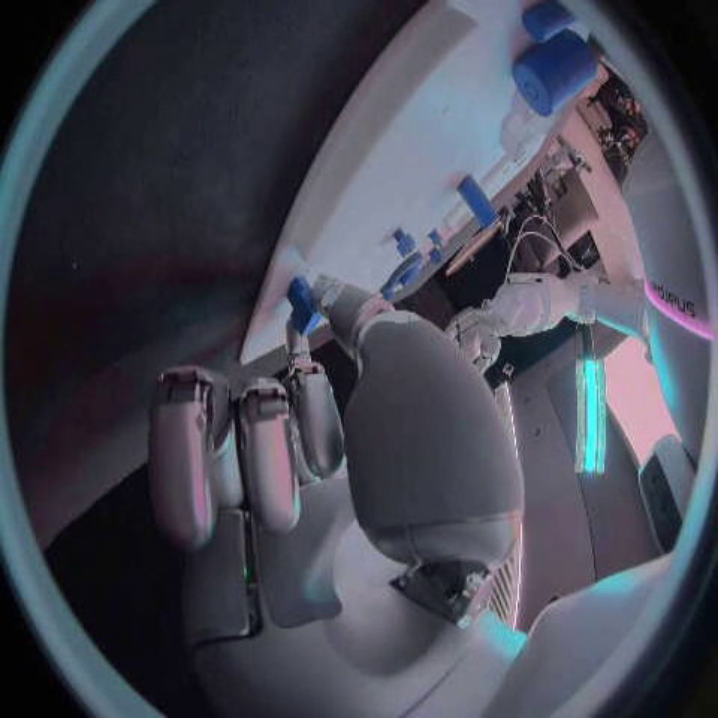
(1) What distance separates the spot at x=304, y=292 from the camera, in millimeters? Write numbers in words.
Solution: One hundred fifteen millimetres.
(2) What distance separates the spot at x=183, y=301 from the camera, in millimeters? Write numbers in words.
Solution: Seventy-two millimetres.
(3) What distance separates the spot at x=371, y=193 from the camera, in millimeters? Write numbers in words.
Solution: Seventy-seven millimetres.
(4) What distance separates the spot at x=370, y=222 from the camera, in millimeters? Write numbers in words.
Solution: Ninety-nine millimetres.
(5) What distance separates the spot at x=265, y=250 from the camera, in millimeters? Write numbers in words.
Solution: Ninety-one millimetres.
